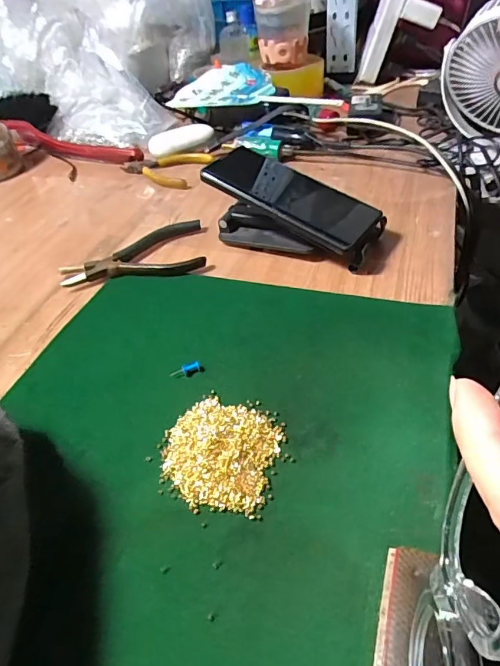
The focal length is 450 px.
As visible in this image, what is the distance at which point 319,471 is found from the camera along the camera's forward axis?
271 mm

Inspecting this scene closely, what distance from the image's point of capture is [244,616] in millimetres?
221

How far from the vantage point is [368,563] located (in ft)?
0.764

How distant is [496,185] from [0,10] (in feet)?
2.536

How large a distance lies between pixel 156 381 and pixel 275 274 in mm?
150

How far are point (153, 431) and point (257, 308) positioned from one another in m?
0.139

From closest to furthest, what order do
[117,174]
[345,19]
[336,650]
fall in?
[336,650], [117,174], [345,19]

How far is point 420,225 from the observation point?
0.446m

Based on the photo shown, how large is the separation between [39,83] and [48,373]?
0.595m

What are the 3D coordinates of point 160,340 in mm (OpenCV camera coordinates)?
(-73, 6, 367)

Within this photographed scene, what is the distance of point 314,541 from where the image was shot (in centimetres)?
24.4

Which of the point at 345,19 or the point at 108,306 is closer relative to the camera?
the point at 108,306

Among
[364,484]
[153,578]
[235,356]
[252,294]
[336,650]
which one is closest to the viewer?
[336,650]

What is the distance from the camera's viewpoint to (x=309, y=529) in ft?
0.816

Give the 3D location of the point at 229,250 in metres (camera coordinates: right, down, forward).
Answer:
(-0.021, -0.082, 0.451)

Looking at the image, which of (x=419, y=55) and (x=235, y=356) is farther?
(x=419, y=55)

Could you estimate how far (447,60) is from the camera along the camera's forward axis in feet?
1.589

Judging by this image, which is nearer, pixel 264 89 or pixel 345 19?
pixel 264 89

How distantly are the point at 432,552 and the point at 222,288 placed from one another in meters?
0.264

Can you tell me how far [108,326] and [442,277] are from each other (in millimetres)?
287

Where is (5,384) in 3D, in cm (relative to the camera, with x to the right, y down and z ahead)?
(-19.0, 4.0, 35.1)

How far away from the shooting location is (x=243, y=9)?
0.731m

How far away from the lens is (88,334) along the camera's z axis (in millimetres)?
381
